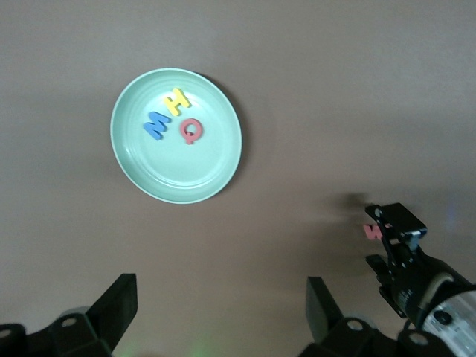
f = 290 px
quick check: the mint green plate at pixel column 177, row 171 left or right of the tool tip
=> left
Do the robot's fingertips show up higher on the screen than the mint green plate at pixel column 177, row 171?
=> no
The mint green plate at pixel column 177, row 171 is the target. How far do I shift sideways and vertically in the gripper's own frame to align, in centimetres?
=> 9.0 centimetres to the left; 5.2 centimetres up
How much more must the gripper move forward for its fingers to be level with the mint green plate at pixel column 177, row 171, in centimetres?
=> 30.0 centimetres
